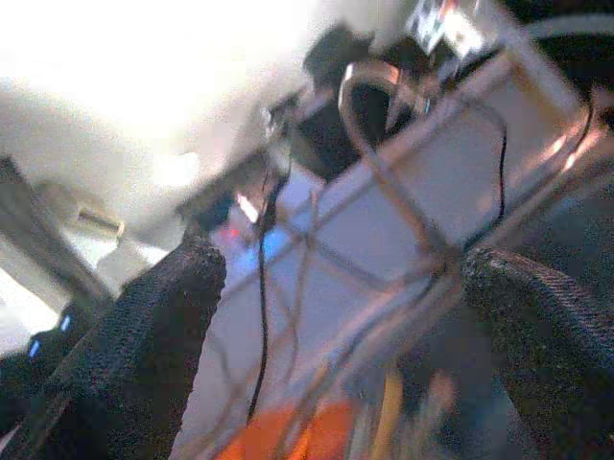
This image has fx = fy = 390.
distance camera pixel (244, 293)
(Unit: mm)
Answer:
~576mm
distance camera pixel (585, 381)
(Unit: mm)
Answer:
~60mm
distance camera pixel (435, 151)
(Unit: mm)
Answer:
~653mm
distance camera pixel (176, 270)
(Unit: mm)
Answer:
~81mm
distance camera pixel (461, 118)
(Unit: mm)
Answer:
~662mm
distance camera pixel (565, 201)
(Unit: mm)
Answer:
~553mm
